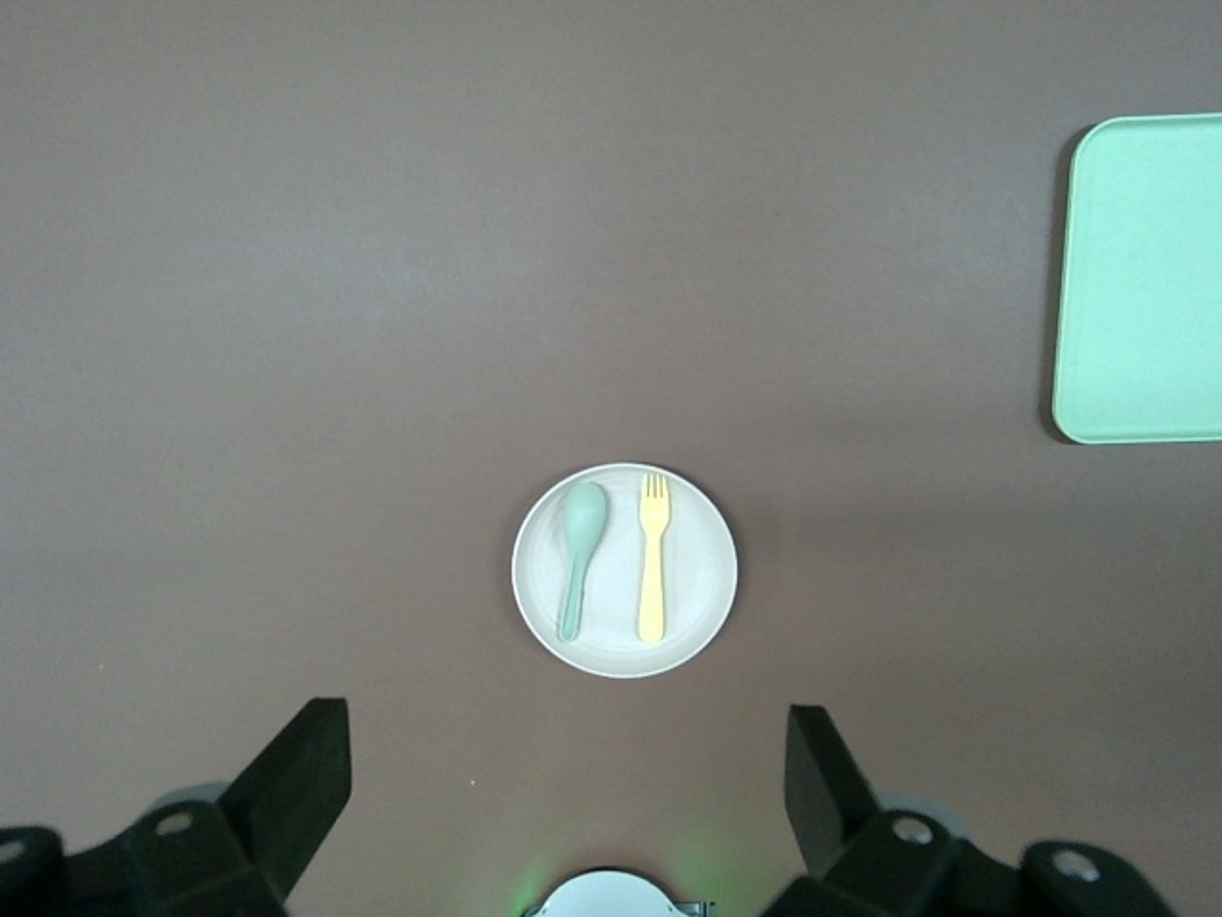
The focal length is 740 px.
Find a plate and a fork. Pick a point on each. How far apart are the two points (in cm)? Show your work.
Plate: at (697, 545), depth ≈ 66.9 cm
Fork: at (655, 491), depth ≈ 65.5 cm
Difference in the image plane ≈ 6.2 cm
Depth difference = 66.9 − 65.5 = 1.4 cm
Distance = √(difference in the image plane² + depth difference²) = √(6.2² + 1.4²) = 6.4 cm
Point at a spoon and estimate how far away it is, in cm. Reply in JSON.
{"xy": [587, 501], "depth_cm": 64.5}
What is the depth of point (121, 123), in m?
0.611
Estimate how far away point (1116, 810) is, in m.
0.713
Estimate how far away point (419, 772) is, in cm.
72.2
